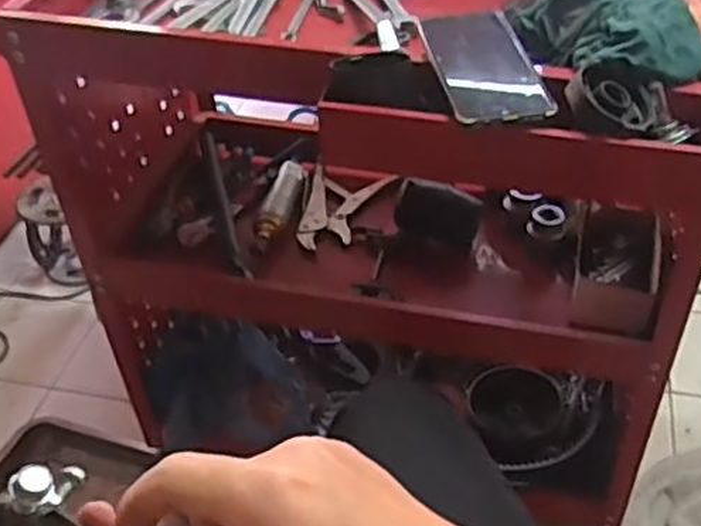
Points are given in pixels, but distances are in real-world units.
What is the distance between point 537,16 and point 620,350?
0.357 meters

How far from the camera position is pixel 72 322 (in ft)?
4.598

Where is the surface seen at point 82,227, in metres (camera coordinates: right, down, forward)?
(-0.288, -0.038, 0.890)

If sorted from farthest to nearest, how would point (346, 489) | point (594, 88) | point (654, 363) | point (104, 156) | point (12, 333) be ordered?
point (12, 333) > point (104, 156) > point (654, 363) > point (594, 88) > point (346, 489)

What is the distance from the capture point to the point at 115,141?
3.139 feet

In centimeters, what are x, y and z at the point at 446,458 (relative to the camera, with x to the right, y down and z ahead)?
(7.3, 14.7, 59.8)

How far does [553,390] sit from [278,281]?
41.6cm

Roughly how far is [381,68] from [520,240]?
42.9 centimetres

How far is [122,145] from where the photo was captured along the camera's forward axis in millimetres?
972

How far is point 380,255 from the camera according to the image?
98.9 cm

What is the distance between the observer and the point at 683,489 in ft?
3.516

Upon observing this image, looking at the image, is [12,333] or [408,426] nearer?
[408,426]

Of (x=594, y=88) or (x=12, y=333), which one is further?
(x=12, y=333)

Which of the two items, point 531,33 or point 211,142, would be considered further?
point 211,142

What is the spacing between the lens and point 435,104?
25.18 inches

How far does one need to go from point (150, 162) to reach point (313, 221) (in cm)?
21.9

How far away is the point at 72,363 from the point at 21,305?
0.210 metres

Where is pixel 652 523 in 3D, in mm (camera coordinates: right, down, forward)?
(398, 344, 1028)

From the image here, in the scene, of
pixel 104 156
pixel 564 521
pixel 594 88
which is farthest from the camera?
pixel 564 521

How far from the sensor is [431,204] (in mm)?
983

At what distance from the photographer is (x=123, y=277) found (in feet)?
3.053

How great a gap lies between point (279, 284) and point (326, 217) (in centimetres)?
13.5

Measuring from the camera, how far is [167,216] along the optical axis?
102.8 centimetres
